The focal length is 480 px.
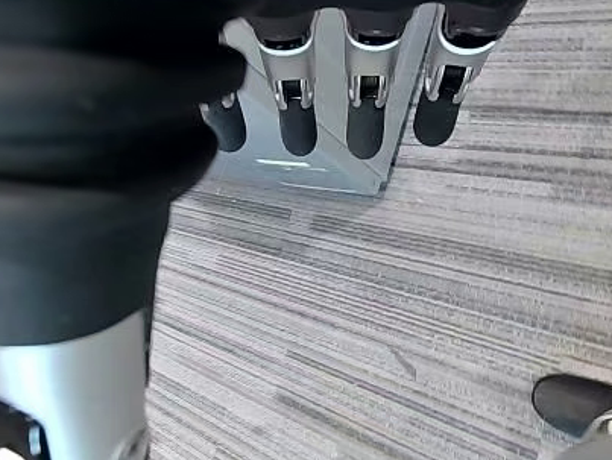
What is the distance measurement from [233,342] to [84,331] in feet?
2.687

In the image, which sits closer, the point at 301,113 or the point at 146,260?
the point at 146,260

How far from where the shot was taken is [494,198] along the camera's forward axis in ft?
2.079

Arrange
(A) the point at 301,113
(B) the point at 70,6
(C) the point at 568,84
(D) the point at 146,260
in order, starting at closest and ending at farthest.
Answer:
(B) the point at 70,6 → (D) the point at 146,260 → (A) the point at 301,113 → (C) the point at 568,84

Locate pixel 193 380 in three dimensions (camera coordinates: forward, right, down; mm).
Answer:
(895, -210, 282)

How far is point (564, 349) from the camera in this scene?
1.791ft

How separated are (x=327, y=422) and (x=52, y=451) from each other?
2.272 feet

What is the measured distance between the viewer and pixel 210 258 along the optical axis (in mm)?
943

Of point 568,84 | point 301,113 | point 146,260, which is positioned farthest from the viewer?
point 568,84

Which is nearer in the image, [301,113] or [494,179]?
[301,113]

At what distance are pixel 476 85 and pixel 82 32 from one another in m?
0.717

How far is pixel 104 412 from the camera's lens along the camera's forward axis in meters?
0.073

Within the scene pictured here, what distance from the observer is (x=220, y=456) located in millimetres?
814

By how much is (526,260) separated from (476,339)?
0.119 metres

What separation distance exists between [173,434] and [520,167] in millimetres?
752

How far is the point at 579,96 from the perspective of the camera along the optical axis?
601mm

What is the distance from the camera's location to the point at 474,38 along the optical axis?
0.118 meters

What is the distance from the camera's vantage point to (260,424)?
2.559 ft

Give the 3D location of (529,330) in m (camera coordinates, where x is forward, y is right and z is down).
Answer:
(0.571, 0.274, 0.123)

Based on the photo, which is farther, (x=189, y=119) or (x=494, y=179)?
(x=494, y=179)

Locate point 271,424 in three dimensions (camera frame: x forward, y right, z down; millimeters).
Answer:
(769, -57, 317)

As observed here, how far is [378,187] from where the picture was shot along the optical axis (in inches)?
28.59
